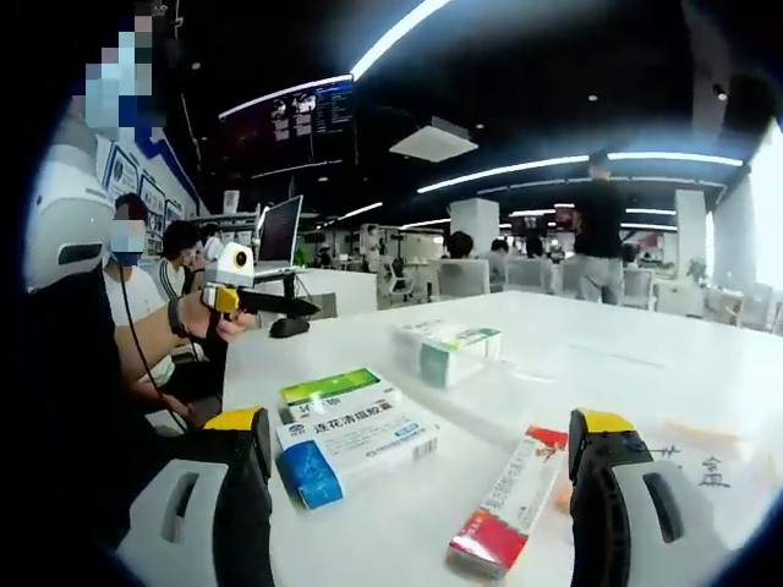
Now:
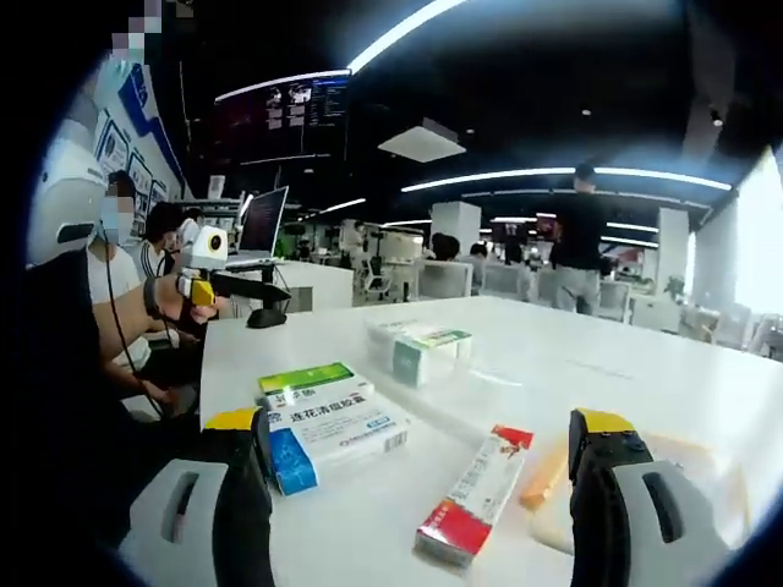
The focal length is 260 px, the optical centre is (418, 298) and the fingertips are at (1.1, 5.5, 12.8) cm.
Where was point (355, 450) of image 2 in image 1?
[382, 461]
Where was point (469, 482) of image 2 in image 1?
[503, 489]
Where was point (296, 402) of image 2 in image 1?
[320, 412]
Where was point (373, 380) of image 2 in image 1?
[400, 385]
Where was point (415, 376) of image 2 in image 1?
[443, 378]
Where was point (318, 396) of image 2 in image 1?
[343, 405]
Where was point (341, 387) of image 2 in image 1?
[367, 394]
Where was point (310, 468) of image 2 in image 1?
[334, 481]
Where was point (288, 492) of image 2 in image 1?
[312, 505]
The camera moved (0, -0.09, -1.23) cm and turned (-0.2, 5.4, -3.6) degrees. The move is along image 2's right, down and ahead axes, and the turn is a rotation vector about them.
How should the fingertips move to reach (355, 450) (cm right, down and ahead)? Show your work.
Match in image 1: (382, 461)
Lens distortion: significant, but it mostly cancels in the depth
Without the rotation = (382, 461) rotated by (0.2, -5.4, 3.6) degrees = (346, 460)
Shift in y = 460 - 450 = 10 px
Pixels from centre = 460 - 298 = 162 px
Depth = (focal length * move down - pixels from centre * move ahead) / shift = (260 * (-0.09) - 162 * (-1.23)) / 10 = (-23.4 - (-199.26)) / 10 = 175.86 / 10 = 17.6 cm
Right of the camera ~ -5.0 cm
Down from the camera ~ 12.1 cm
Offset = (right, down, depth) - fingertips = (-5.0, 12.1, 17.6) - (1.1, 5.5, 12.8) = (-6.1, 6.6, 4.8) cm
Between the fingers? no
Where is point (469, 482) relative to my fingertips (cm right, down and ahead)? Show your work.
Match in image 1: (503, 489)
Lens distortion: too large to triangulate
Depth ~ 15.0 cm
Right of the camera ~ 3.7 cm
Down from the camera ~ 13.3 cm
Offset = (right, down, depth) - fingertips = (3.7, 13.3, 15.0) - (1.1, 5.5, 12.8) = (2.6, 7.8, 2.2) cm
Between the fingers? no
